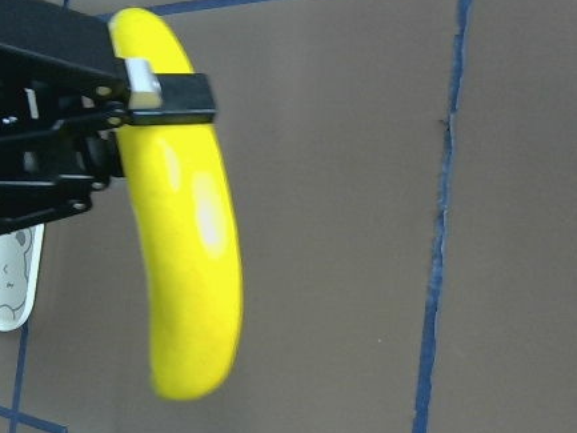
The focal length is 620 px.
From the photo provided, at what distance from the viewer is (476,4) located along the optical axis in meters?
0.435

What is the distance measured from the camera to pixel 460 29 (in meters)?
0.438

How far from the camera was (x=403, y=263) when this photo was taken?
1.434 ft

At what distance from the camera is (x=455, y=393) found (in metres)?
0.412

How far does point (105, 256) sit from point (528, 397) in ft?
1.214

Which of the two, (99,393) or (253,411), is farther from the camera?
(99,393)

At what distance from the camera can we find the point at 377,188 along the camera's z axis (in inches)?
17.79

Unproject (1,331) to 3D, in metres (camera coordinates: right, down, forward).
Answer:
(-0.289, 0.116, 0.604)

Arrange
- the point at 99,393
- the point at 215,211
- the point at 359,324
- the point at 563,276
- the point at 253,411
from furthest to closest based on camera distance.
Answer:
the point at 99,393, the point at 253,411, the point at 359,324, the point at 563,276, the point at 215,211

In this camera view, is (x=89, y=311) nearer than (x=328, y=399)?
No

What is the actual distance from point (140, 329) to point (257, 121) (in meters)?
0.208

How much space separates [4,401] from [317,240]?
37.6cm

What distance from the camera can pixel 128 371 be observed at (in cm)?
53.6

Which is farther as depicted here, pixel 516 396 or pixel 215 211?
pixel 516 396

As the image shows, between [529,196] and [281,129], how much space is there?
0.625 ft

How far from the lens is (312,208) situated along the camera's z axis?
473 mm

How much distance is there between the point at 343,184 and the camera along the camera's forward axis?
0.464m

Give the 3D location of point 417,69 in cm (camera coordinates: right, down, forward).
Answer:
(9.1, -10.4, 44.8)

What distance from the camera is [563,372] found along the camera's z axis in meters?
0.385

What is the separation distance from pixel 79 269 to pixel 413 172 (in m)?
0.327

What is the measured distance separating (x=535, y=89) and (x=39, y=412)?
20.16 inches

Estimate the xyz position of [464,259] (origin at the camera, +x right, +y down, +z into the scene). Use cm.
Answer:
(11.7, 2.9, 41.9)

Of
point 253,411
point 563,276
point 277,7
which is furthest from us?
point 277,7
